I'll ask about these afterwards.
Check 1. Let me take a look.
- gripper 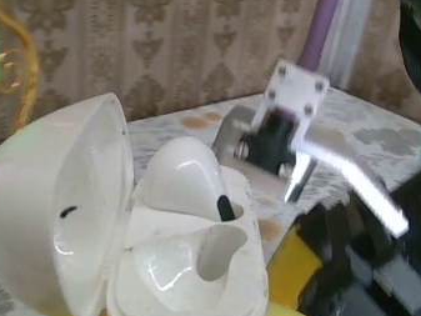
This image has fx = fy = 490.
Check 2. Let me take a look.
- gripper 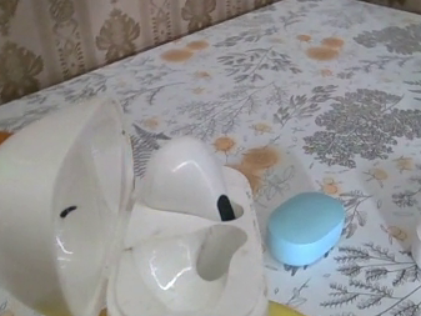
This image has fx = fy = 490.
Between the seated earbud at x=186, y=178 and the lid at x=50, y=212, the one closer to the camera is the lid.
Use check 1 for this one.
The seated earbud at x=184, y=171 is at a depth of 0.08 metres.
